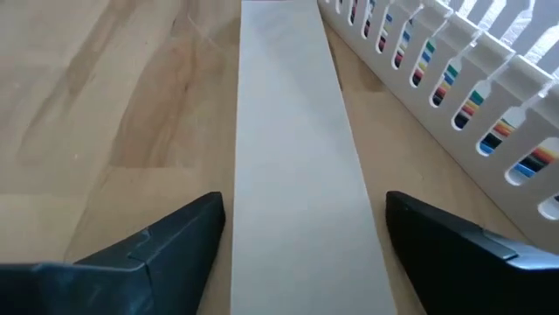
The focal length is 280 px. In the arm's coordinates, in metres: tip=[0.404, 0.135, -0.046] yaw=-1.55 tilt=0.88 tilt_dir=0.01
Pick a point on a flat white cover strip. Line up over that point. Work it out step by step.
Flat white cover strip: pixel (297, 150)
Going straight down, the gripper lands at: (306, 206)
Gap right in the picture ≈ -0.003 m
Gap up in the picture ≈ 0.021 m
Picture right, in the arm's axes = (cos(yaw), sin(yaw)) = (cos(-1.55), sin(-1.55)) = (0.021, -1.000)
Picture up, in the arm's axes = (-sin(yaw), cos(yaw)) = (1.000, 0.021)
Move = gap right · picture right + gap up · picture up = -0.003 · (0.021, -1.000) + 0.021 · (1.000, 0.021) = (0.021, 0.003) m
Goal = tip + move = (0.404, 0.135) + (0.021, 0.003) = (0.425, 0.138) m
Length of the move = √(0.021² + 0.003²) = 0.021 m
Lined up before moving (within 0.02 m)? 0.021 ≥ 0.02, so no
